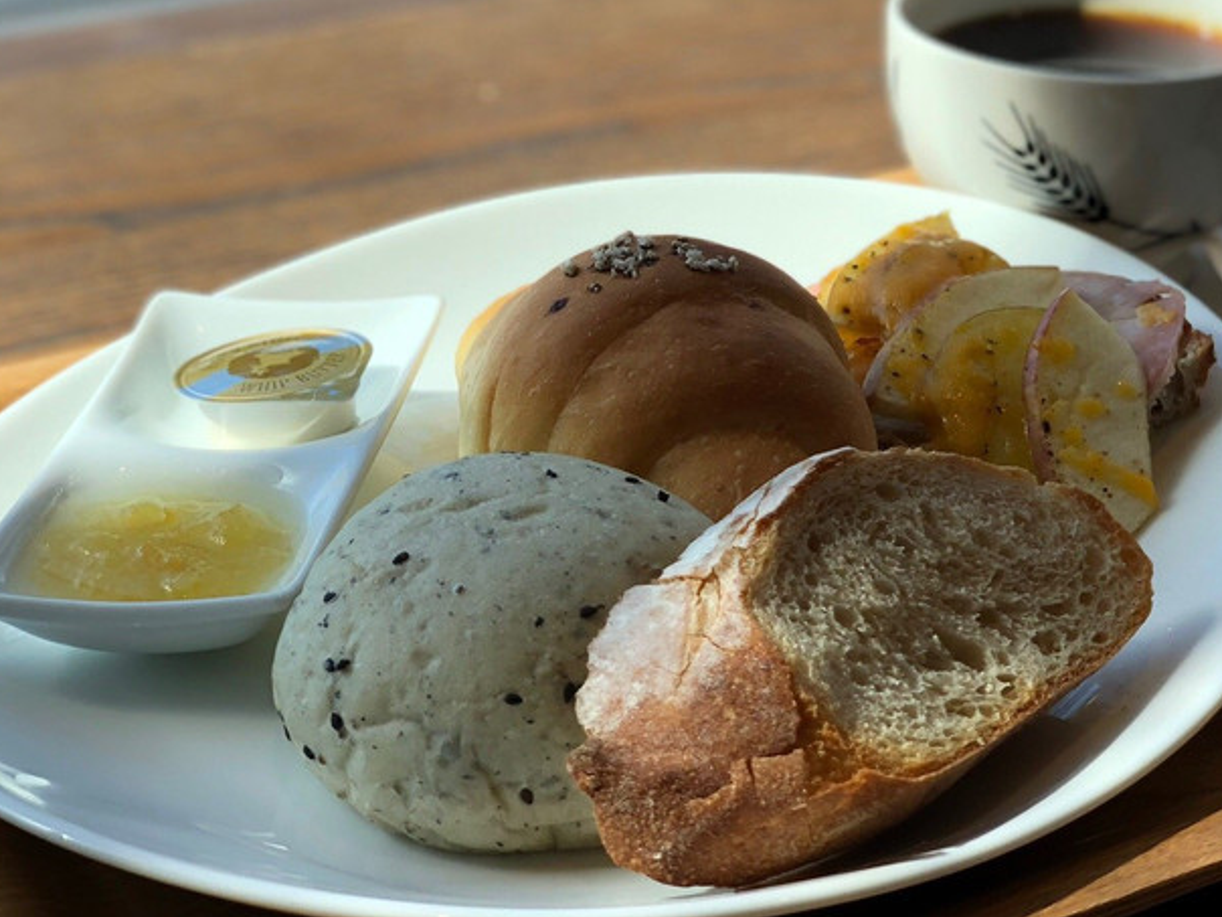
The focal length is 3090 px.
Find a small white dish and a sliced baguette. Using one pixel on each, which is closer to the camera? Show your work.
Small white dish: pixel (203, 466), depth ≈ 60.2 cm
Sliced baguette: pixel (842, 658), depth ≈ 52.4 cm
Depths: 52.4 < 60.2
Answer: sliced baguette
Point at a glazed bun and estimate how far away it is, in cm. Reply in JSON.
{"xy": [664, 369], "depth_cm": 58.3}
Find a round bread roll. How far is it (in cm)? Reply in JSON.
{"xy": [468, 642], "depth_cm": 52.0}
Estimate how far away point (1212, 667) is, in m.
0.54
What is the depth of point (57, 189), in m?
0.80
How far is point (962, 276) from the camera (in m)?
0.64
